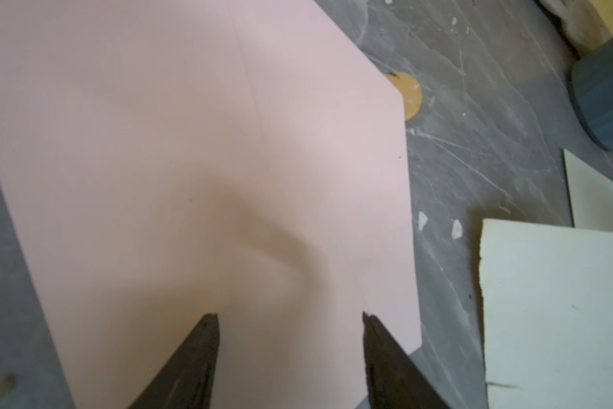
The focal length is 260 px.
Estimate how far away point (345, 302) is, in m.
0.124
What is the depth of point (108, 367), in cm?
8.4
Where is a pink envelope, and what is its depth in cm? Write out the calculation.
Pixel: (192, 123)
Edge pixels: (5, 197), (406, 166)
Size in pixels = sqrt((406 - 5)^2 + (197 - 166)^2) = 402 px
Actual size: about 17.9 cm
Depth = focal length * actual size / size in pixels = 260 * 17.9 / 402 = 11.6 cm
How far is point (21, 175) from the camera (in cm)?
8.6
